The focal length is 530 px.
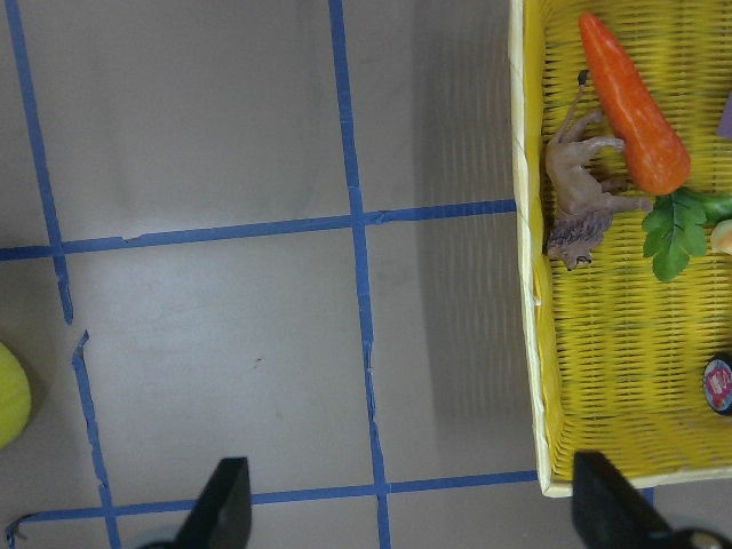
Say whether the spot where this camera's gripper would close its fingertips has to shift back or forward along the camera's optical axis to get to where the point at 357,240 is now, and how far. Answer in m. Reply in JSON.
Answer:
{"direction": "forward", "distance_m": 0.272}

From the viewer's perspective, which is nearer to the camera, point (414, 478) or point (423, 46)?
point (423, 46)

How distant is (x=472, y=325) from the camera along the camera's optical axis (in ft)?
1.459

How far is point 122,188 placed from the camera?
425 millimetres

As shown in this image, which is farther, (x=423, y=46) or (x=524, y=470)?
(x=524, y=470)

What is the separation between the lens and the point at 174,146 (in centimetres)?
41.9

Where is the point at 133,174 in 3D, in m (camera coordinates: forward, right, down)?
(0.423, -0.187, -0.080)

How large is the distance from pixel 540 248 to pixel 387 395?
0.580ft

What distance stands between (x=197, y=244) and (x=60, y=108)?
14.8 cm

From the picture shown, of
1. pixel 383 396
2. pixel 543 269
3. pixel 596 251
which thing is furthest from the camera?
pixel 383 396

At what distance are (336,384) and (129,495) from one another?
0.706 feet

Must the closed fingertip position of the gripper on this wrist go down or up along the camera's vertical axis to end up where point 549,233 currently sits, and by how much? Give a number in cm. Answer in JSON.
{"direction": "up", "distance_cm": 8.8}

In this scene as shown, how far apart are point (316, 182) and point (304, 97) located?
0.065m

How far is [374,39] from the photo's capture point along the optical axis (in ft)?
1.325

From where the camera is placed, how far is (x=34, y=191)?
0.426 m

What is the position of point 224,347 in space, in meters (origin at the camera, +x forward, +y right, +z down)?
(0.449, -0.121, 0.061)

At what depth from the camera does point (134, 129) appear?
0.417 m

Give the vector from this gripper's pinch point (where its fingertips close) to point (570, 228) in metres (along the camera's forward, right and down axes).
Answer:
(0.230, 0.136, -0.092)

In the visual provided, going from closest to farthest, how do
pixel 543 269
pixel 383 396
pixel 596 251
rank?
pixel 543 269 < pixel 596 251 < pixel 383 396

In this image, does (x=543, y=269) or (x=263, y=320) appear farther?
(x=263, y=320)

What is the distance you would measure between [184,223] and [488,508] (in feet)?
1.185

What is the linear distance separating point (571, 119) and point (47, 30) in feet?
1.327

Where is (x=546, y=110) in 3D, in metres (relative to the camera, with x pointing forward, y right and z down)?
(0.405, 0.135, -0.125)

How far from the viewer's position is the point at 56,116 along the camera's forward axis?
0.415m

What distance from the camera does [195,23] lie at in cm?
40.2

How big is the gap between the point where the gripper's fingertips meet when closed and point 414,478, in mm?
335

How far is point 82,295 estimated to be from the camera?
1.451ft
